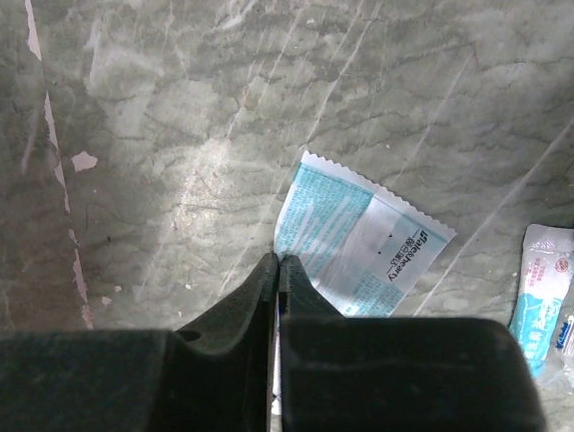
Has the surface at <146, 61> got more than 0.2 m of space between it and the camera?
No.

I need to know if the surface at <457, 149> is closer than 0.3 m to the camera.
Yes.

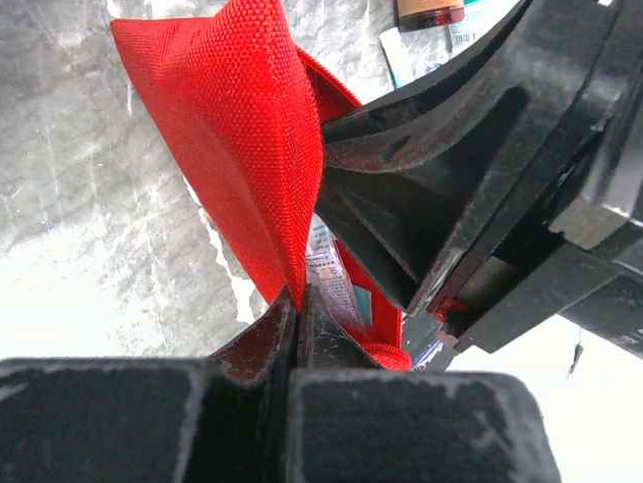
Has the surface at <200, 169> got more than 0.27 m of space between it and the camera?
No.

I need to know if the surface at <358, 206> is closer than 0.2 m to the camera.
Yes.

